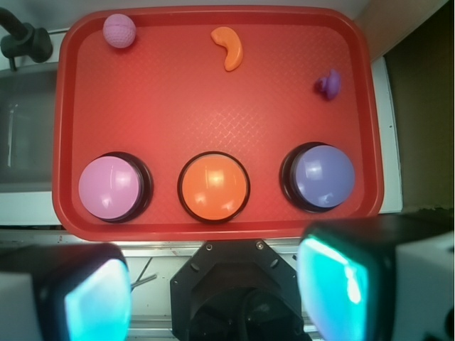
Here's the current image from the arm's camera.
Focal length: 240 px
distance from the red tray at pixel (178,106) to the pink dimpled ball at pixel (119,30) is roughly 0.123 metres
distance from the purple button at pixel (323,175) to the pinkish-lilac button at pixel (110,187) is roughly 0.238 metres
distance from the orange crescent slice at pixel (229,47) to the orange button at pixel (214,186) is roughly 0.187 metres
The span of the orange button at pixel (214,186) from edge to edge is 0.079 metres.
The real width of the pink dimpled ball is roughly 0.043 metres.
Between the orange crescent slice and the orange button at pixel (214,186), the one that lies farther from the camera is the orange crescent slice.
